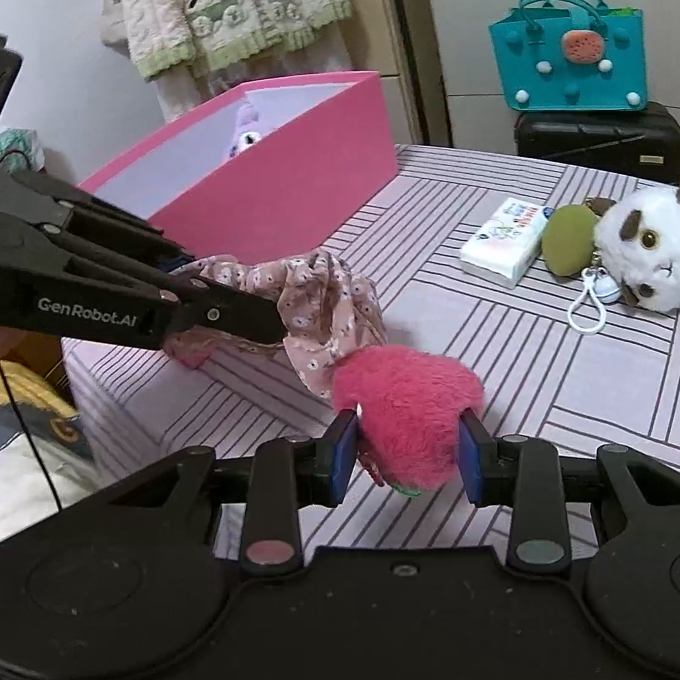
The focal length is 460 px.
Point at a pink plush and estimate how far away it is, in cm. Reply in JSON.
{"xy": [409, 395], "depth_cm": 13.8}
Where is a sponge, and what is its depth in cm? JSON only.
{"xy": [566, 240], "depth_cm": 28.2}
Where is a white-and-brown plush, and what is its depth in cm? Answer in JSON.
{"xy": [651, 243], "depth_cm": 22.1}
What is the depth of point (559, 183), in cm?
38.5
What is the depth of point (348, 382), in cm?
15.3
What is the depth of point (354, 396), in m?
0.147
